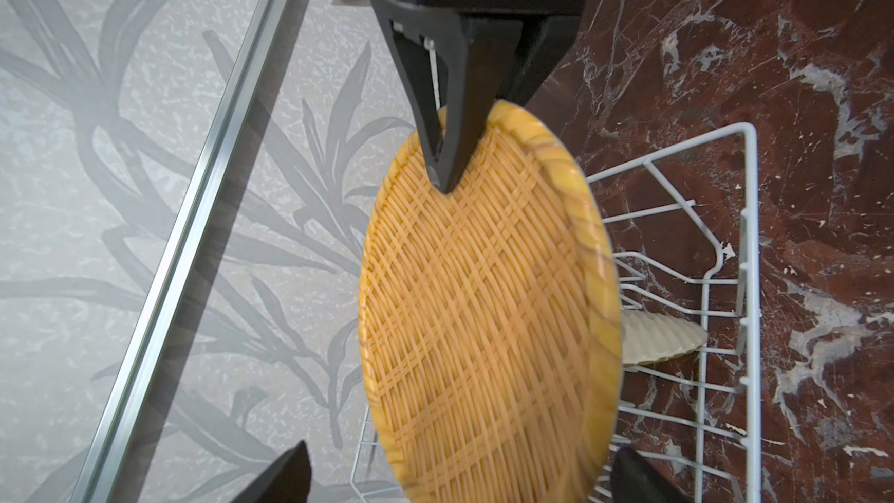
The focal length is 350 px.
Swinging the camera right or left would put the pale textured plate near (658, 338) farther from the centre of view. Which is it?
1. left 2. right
1.
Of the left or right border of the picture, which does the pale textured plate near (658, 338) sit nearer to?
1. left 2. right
2.
